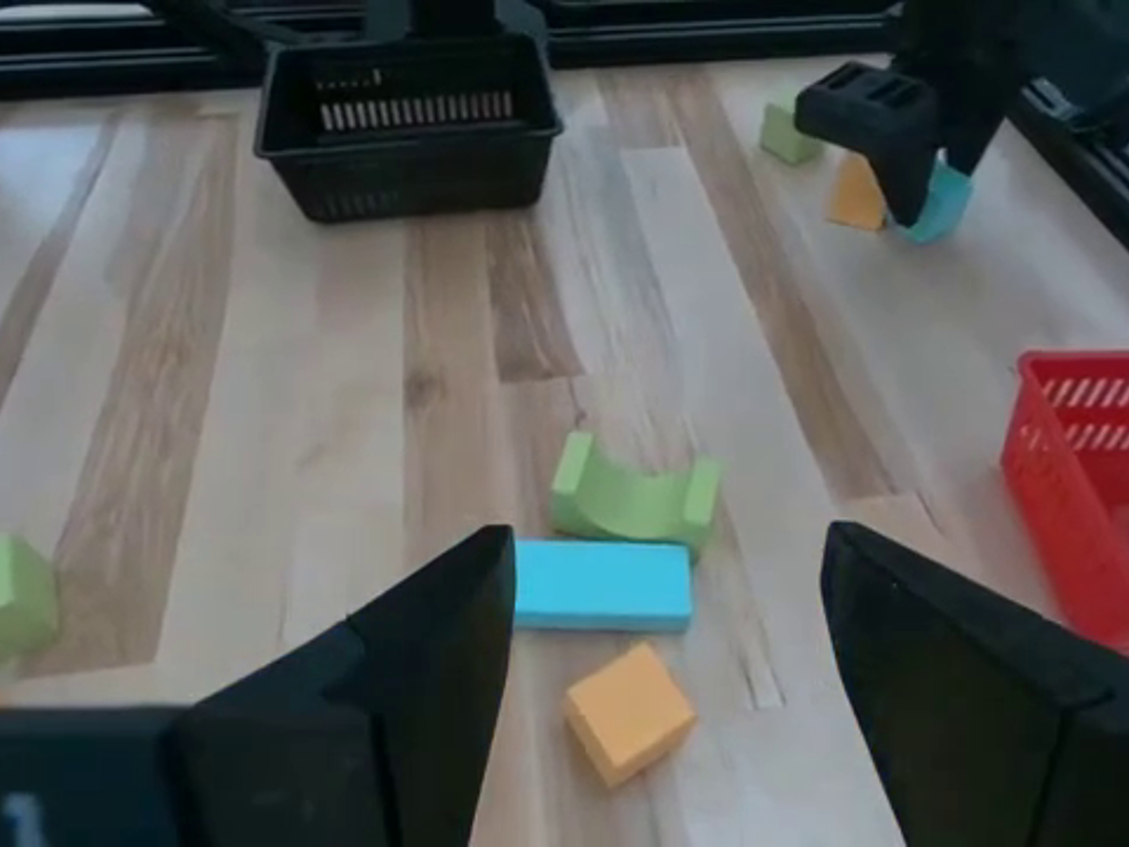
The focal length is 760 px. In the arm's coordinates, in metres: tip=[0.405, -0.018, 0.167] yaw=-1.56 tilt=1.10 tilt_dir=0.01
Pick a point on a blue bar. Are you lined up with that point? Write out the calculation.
Blue bar: at (603, 584)
Spot straight below the gripper: below the picture
Error right in the picture ≈ -0.009 m
Error up in the picture ≈ 0.081 m
Picture right, in the arm's axes = (cos(yaw), sin(yaw)) = (cos(-1.56), sin(-1.56)) = (0.011, -1.000)
Picture up, in the arm's axes = (-sin(yaw), cos(yaw)) = (1.000, 0.011)
Move = error right × picture right + error up × picture up = -0.009 × (0.011, -1.000) + 0.081 × (1.000, 0.011) = (0.081, 0.010) m
Goal = tip + move = (0.405, -0.018) + (0.081, 0.010) = (0.486, -0.008) m
Distance to move = √(0.081² + 0.010²) = 0.082 m
Lined up (within 0.02 m)? 0.082 ≥ 0.02, so no
